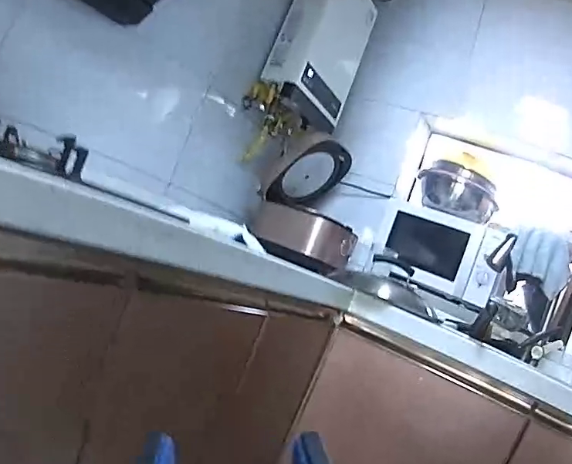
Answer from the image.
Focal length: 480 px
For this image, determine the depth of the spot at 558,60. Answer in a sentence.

The depth is 1.456 meters.

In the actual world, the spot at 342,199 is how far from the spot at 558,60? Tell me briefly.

Best guess: 0.995 meters.

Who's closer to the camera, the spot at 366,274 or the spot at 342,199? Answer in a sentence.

The closer one is the spot at 366,274.

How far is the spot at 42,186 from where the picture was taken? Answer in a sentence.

The spot at 42,186 sits about 0.337 meters away.

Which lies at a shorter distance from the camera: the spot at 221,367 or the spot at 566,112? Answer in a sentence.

The closer one is the spot at 221,367.

